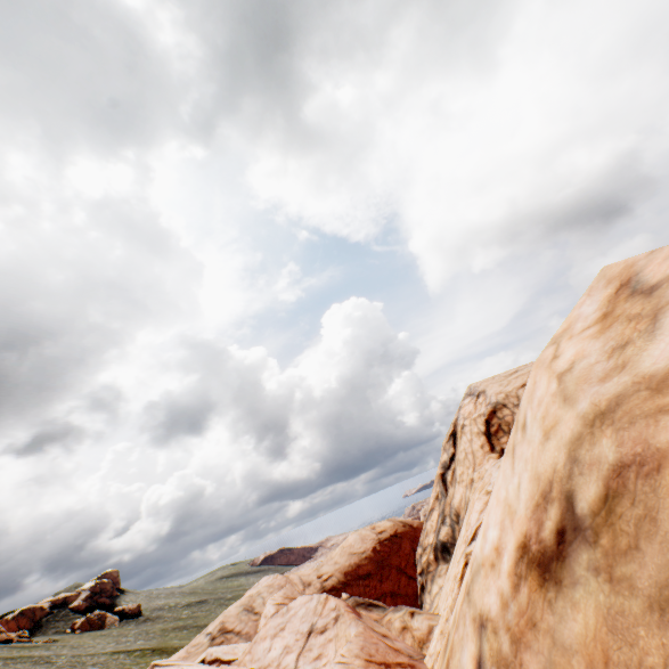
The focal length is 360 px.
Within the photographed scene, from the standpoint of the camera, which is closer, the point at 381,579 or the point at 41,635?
the point at 381,579

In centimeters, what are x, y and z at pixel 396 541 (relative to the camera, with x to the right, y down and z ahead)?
(447, 1498, 2585)

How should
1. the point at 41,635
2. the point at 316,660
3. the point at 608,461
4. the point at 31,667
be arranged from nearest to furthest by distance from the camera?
the point at 608,461 → the point at 316,660 → the point at 31,667 → the point at 41,635

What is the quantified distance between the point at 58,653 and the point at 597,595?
3310 inches

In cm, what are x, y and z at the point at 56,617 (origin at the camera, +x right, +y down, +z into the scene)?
(-5980, 6113, 7975)

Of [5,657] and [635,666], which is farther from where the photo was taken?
[5,657]

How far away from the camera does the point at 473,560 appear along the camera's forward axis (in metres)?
2.48

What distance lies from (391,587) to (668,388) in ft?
93.8

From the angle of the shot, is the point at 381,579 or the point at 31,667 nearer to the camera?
the point at 381,579

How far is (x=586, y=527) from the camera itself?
123 centimetres

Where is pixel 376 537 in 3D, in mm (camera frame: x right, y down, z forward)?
(3188, 15201, 26880)

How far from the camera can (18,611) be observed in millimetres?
78201

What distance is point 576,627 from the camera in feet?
3.91

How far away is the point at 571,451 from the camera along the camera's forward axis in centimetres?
145

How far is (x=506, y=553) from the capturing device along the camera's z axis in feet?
6.12

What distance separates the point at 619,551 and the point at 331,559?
3048 cm

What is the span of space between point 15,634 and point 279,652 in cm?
8349

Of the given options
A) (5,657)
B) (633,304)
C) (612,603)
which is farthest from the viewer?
(5,657)

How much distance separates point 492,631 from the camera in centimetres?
180

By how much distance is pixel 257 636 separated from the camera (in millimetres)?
15538

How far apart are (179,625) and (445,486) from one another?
85.2 meters

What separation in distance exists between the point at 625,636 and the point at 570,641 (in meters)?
0.30

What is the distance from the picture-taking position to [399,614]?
1588 centimetres
